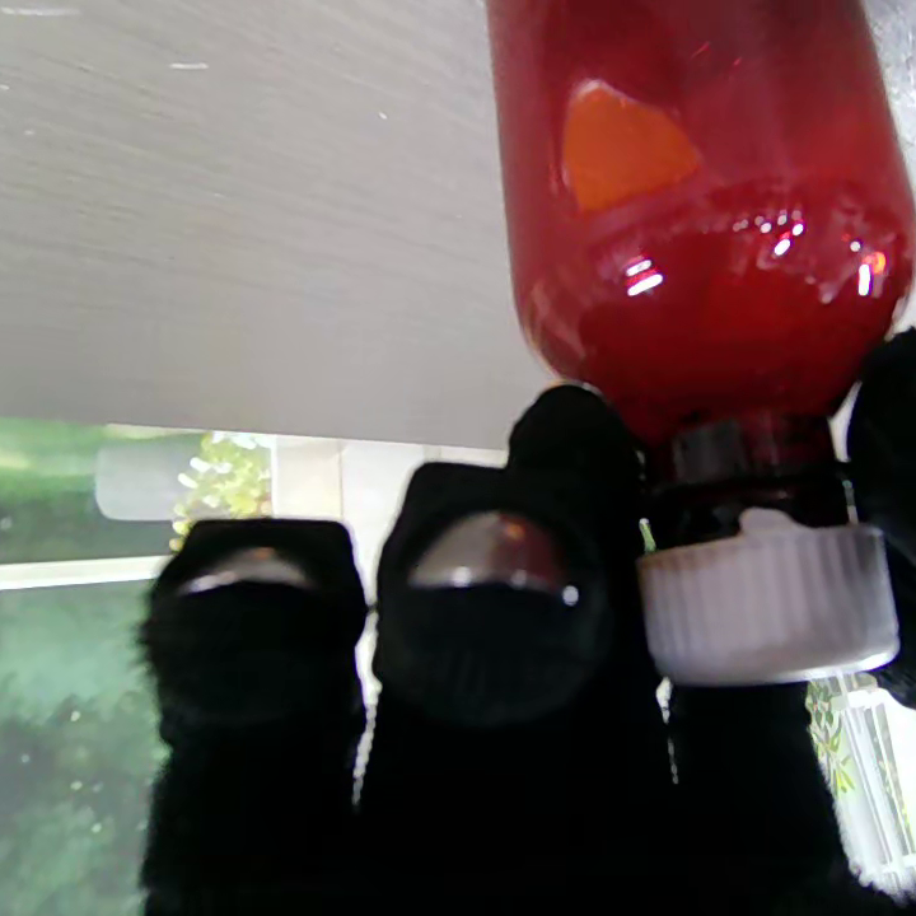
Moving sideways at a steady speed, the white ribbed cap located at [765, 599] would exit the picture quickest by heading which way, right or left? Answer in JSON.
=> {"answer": "right"}
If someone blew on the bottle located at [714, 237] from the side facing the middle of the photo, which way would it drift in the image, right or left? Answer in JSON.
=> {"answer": "right"}
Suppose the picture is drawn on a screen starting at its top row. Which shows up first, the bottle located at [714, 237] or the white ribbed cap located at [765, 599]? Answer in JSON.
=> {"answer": "the bottle"}
